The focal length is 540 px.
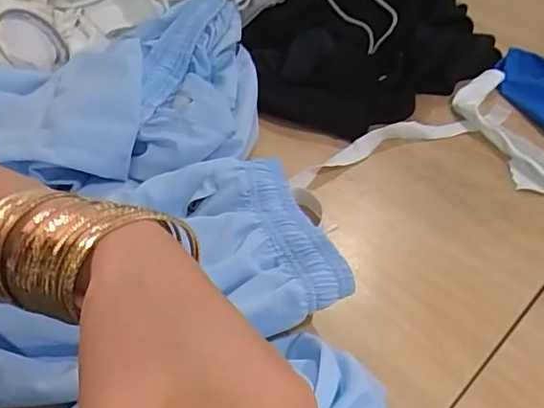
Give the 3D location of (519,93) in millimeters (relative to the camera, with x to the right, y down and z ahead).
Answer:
(329, -147, 698)

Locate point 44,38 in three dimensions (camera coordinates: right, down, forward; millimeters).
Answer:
(-261, -190, 635)

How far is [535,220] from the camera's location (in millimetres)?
521

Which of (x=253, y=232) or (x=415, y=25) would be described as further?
(x=415, y=25)

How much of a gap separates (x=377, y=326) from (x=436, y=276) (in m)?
0.078

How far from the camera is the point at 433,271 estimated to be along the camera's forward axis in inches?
18.47

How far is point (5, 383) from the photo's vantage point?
0.352 metres

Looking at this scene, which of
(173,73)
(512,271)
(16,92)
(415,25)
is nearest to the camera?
(512,271)

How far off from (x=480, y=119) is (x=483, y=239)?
0.631 feet

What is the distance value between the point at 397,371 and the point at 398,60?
0.413m

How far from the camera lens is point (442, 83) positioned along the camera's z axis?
67.6cm

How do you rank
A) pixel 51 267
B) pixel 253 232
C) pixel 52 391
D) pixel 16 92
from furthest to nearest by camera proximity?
pixel 16 92 > pixel 253 232 > pixel 52 391 > pixel 51 267

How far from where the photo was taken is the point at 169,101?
569 mm

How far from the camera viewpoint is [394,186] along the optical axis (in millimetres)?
549

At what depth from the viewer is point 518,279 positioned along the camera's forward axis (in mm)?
468

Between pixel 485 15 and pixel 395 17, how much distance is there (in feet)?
0.754

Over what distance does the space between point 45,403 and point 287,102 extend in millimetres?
415

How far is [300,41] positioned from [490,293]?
1.280ft

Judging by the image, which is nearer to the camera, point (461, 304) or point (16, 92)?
point (461, 304)

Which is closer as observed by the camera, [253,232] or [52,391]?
[52,391]

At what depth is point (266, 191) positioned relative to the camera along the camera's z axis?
47.4 cm

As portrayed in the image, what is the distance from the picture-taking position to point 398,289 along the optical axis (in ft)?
1.501

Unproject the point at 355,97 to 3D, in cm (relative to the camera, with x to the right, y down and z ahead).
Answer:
(10.1, -12.8, 64.1)
